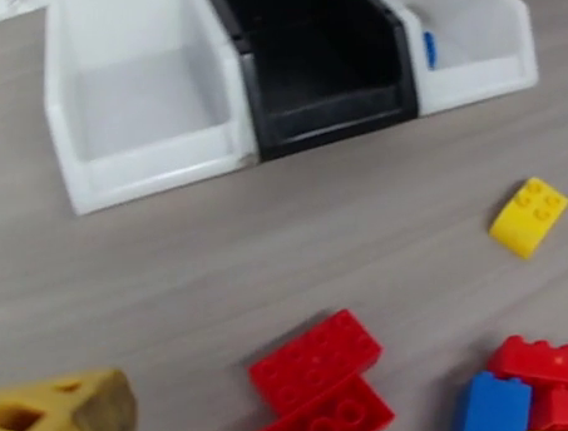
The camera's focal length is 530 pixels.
Operator: Please report the distance between the lens and the point at (482,171). Measure in mm. Reply in plain English.
Robot: It's about 358 millimetres away.
Operator: Please report the distance between the lens and the point at (354,370). Measure in mm. Reply in plain English.
Robot: It's about 253 millimetres away.
Operator: Please report the distance between the lens and the point at (431,204). Measure in mm. Reply in plain English.
Robot: It's about 340 millimetres away.
Operator: Please report the distance between the lens and the point at (515,60). Measure in mm. Reply in plain English.
Robot: It's about 375 millimetres away.
